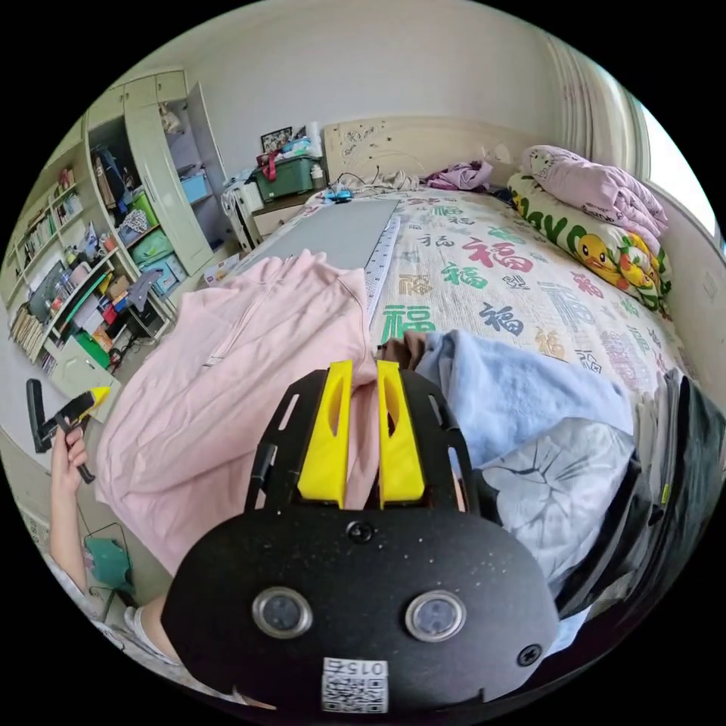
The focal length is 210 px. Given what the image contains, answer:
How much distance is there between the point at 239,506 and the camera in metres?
0.31

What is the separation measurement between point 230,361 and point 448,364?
1.782 feet

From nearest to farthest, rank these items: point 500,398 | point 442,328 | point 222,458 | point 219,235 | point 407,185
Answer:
point 500,398, point 222,458, point 442,328, point 407,185, point 219,235

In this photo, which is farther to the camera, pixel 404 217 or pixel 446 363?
pixel 404 217

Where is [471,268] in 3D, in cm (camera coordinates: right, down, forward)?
(40.1, -36.6, 65.8)

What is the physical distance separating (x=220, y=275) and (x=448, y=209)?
2.89m

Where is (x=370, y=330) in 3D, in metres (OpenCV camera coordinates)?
(0.026, -0.097, 0.529)

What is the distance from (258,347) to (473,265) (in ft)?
2.57

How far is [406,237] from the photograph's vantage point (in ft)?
2.88

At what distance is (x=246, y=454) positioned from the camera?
0.37 metres

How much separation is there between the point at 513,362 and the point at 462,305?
0.33 metres

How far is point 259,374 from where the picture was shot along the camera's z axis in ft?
1.59

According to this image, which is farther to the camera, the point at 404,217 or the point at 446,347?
the point at 404,217

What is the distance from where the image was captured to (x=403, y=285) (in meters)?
0.63

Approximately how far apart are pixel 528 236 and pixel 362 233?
1002 millimetres

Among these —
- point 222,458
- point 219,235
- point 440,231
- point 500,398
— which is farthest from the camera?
point 219,235

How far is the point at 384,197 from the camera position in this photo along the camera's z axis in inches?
61.48

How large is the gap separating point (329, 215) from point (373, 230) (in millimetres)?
633

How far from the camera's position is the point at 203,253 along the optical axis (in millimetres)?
2675

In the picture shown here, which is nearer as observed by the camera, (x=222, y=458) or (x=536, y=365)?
(x=536, y=365)

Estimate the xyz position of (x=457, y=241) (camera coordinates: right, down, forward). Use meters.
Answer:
(0.448, -0.587, 0.816)

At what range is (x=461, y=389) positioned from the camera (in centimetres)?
24.8

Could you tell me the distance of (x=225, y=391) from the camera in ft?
1.53
